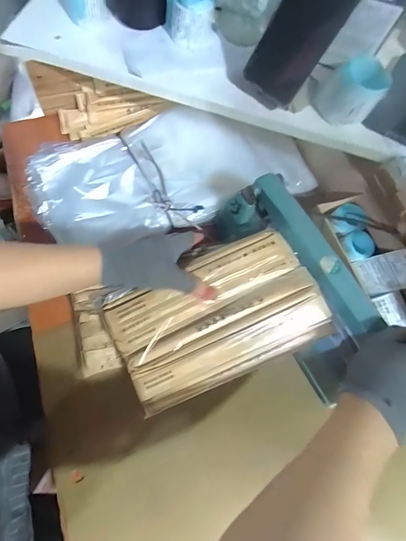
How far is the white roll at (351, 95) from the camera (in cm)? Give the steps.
Edges: (323, 119), (380, 62)
True size: about 10.5 cm
Apparent size = sqrt((380 - 323)^2 + (119 - 62)^2) = 81 px
Focal length: about 320 px
Depth = focal length * true size / apparent size = 320 * 10.5 / 81 = 41.5 cm
